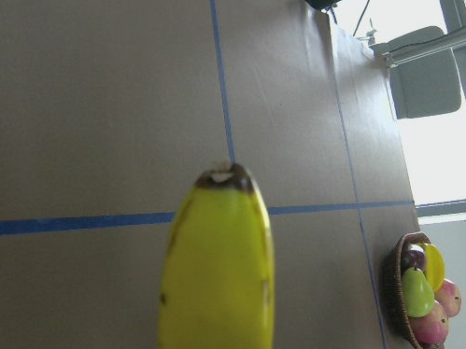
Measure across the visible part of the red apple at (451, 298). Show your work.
Real size ≈ 6.2 cm
Edge pixels: (442, 286), (459, 310)
Apparent size = √((459 − 442)² + (310 − 286)²) = 29 px
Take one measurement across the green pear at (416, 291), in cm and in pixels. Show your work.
Real size ≈ 5.3 cm
Edge pixels: (403, 294), (432, 289)
Apparent size = √((432 − 403)² + (294 − 289)²) = 29 px
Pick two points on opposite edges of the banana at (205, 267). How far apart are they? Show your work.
Real size ≈ 3.2 cm
Edge pixels: (164, 266), (273, 271)
Apparent size = √((273 − 164)² + (271 − 266)²) = 109 px
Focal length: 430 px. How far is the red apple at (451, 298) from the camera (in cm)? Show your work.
Distance = focal length × real size ÷ apparent size = 430 × 6.2 ÷ 29 = 91.9 cm
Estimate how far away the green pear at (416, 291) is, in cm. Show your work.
Distance = focal length × real size ÷ apparent size = 430 × 5.3 ÷ 29 = 78.6 cm
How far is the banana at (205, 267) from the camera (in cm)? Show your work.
Distance = focal length × real size ÷ apparent size = 430 × 3.2 ÷ 109 = 12.6 cm
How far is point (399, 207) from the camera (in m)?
1.015
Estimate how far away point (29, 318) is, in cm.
31.1
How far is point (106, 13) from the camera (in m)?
0.433
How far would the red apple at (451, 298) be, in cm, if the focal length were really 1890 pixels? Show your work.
Distance = focal length × real size ÷ apparent size = 1890 × 6.2 ÷ 29 = 404.1 cm
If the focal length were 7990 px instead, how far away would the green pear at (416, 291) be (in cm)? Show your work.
Distance = focal length × real size ÷ apparent size = 7990 × 5.3 ÷ 29 = 1460.2 cm
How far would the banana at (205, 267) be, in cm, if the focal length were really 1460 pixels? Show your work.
Distance = focal length × real size ÷ apparent size = 1460 × 3.2 ÷ 109 = 42.9 cm
